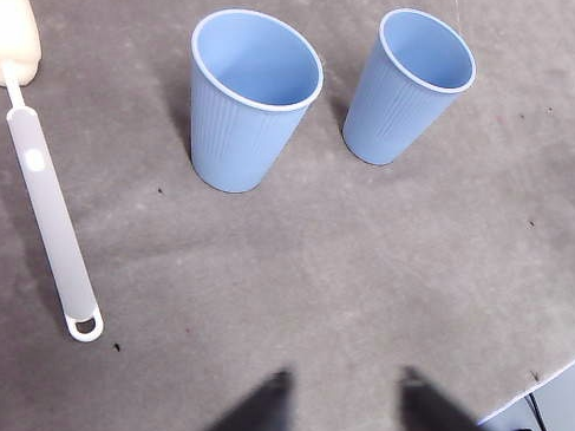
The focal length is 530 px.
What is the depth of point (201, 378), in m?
0.343
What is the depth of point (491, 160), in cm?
55.0
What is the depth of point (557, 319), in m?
0.485
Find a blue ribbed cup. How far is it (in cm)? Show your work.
Pixel: (409, 86)
Edge pixels: (385, 163), (439, 19)
Apparent size = sqrt((439 - 385)**2 + (163 - 19)**2) = 154 px
Real size ~ 12.2 cm
Distance = focal length * real size / apparent size = 530 * 12.2 / 154 = 42.0 cm
